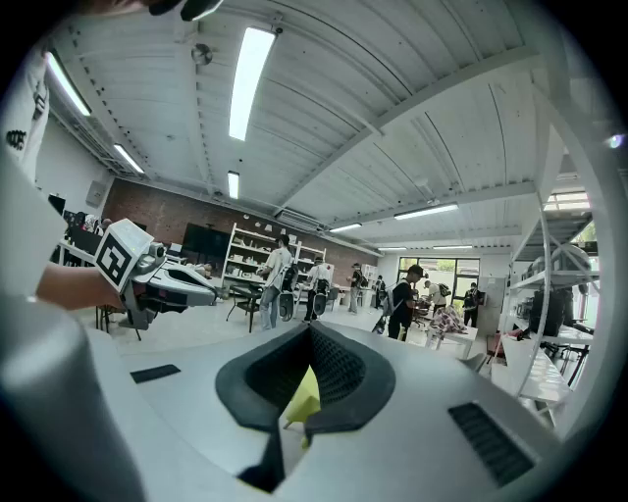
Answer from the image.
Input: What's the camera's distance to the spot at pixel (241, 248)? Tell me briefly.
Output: It's roughly 3.86 metres from the lens.
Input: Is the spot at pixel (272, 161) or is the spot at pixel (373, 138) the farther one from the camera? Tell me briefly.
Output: the spot at pixel (272, 161)
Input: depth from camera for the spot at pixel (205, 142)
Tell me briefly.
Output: The spot at pixel (205, 142) sits about 1.83 metres away.
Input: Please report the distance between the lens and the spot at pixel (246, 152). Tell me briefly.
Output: Depth: 2.09 metres.
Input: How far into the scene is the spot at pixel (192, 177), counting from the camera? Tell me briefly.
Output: Somewhere near 3.00 metres.
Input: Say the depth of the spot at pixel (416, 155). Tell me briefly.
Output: Approximately 1.50 metres.
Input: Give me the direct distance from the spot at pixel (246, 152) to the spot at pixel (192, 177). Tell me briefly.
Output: Just about 2.22 metres.
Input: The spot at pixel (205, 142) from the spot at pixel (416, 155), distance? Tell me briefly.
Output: It's about 3.19 metres.
